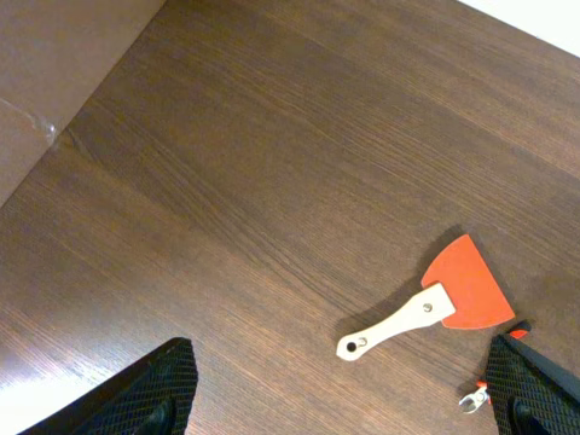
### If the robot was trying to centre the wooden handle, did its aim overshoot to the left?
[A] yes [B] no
A

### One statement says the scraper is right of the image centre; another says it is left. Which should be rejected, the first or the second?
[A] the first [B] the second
B

